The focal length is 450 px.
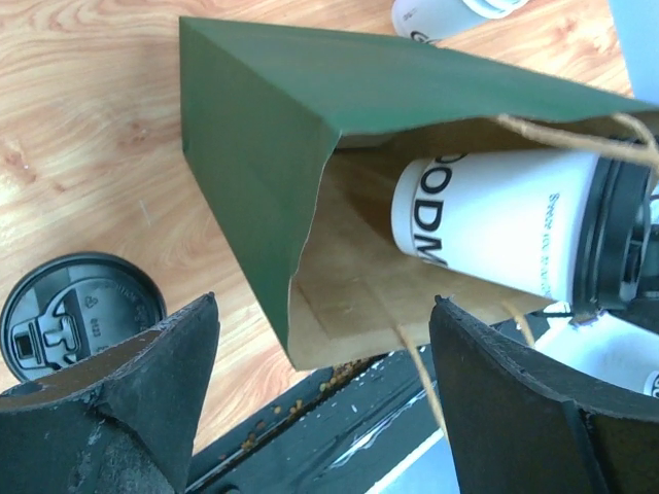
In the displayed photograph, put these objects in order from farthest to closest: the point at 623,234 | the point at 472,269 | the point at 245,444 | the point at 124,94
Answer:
the point at 245,444
the point at 124,94
the point at 472,269
the point at 623,234

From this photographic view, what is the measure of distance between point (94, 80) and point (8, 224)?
0.132 meters

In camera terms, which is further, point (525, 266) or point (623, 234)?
point (525, 266)

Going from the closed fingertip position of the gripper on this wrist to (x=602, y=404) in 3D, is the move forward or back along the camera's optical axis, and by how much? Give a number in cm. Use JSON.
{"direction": "back", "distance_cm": 8.4}

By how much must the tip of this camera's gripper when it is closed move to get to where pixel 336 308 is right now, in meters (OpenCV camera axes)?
(0.005, 0.013, 0.084)

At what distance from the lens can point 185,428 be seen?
0.370 feet

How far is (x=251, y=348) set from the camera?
42.2 cm

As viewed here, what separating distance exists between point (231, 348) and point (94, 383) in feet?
1.146

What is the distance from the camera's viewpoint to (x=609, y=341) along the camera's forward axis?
2.190 ft

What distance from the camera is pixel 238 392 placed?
0.416 m

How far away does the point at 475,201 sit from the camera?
22.5 centimetres

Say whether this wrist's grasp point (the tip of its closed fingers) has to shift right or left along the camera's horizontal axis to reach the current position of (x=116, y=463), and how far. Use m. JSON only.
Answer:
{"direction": "left", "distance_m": 0.035}

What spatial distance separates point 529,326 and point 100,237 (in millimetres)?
515

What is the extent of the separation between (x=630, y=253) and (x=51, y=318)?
300mm

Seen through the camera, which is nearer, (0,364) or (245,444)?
(0,364)

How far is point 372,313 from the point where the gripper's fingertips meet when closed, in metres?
0.091

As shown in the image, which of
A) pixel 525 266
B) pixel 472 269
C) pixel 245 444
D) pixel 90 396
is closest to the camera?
pixel 90 396

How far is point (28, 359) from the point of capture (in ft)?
0.796

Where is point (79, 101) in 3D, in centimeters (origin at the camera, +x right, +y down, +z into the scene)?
(-20.1, -11.7, 35.6)

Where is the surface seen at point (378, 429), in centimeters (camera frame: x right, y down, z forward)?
(5.3, 19.9, 48.3)

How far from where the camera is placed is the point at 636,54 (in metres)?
0.692

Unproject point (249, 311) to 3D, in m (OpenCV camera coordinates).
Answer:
(-0.076, 0.061, 0.422)

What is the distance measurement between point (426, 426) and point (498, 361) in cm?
46.5

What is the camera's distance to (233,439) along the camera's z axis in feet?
1.412

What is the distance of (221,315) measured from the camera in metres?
0.409

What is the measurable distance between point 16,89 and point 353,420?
0.426 meters

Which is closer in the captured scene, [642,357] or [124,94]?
[124,94]
